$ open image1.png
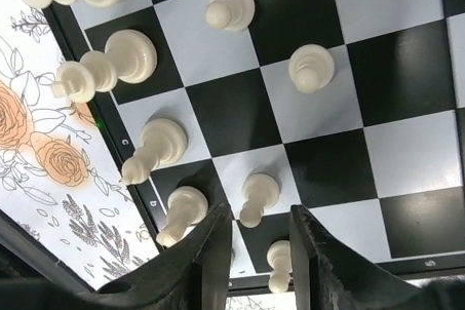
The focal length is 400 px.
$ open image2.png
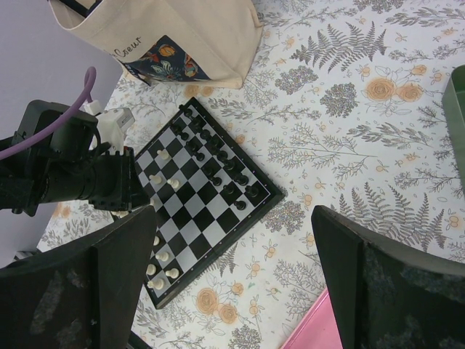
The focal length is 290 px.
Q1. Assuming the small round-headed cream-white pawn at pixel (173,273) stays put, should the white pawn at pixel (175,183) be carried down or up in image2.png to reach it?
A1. down

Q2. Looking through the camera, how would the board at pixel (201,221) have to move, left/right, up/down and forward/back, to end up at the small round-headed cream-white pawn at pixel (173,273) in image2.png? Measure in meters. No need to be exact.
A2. left: 0.04, then down: 0.08, then back: 0.01

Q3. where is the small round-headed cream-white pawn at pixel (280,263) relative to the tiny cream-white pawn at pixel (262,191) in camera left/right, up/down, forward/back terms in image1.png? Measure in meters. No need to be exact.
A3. right: 0.01, then down: 0.03, then forward: 0.01

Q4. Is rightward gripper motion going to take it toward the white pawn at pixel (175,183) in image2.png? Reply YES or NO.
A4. NO

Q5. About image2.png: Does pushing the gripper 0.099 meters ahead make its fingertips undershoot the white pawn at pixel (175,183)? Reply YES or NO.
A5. YES

